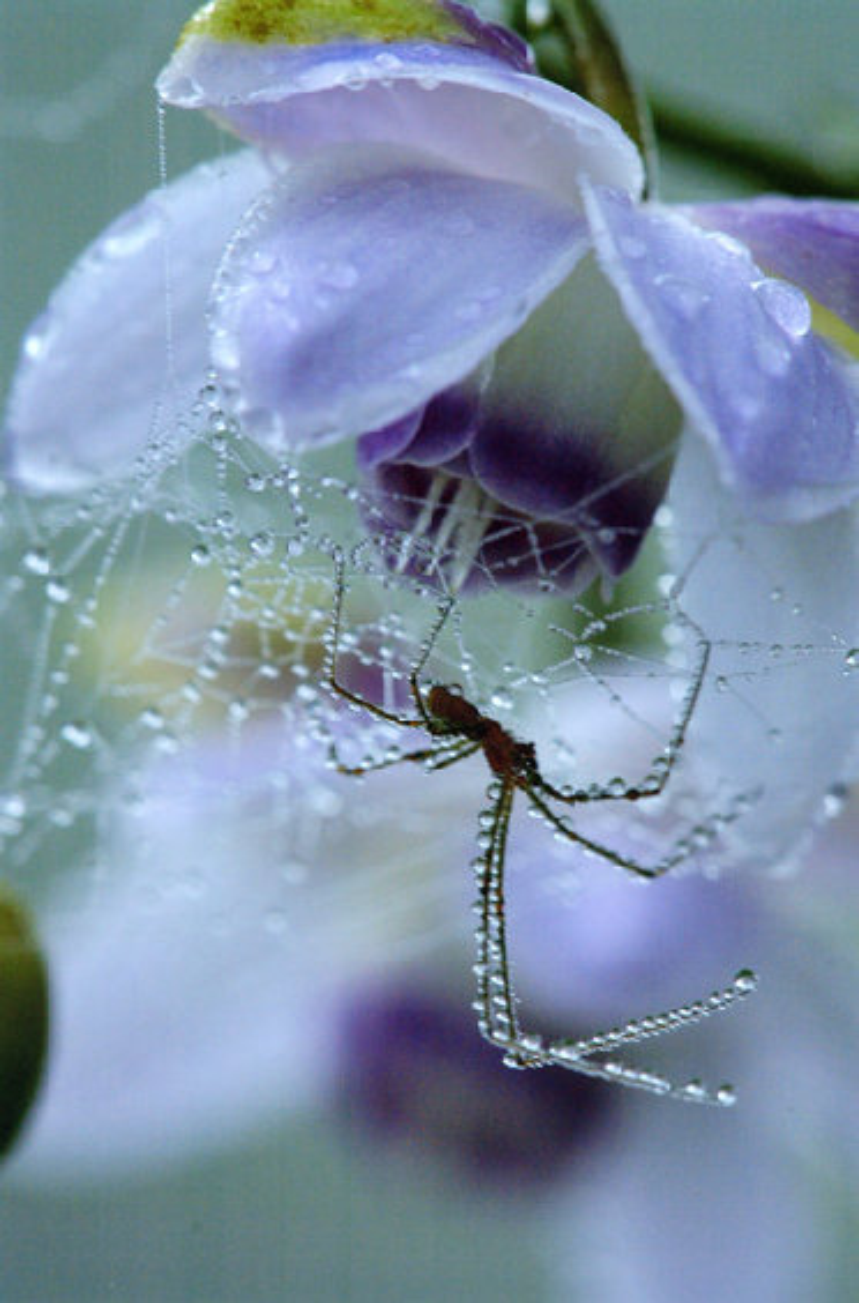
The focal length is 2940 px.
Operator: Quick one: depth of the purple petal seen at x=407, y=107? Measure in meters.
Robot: 0.118
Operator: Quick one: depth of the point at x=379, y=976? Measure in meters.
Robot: 0.167
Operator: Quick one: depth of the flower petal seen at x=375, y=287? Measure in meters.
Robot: 0.111
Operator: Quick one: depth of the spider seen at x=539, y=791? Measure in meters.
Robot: 0.125
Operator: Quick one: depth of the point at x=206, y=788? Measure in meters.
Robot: 0.163
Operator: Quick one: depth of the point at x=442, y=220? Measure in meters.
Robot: 0.115
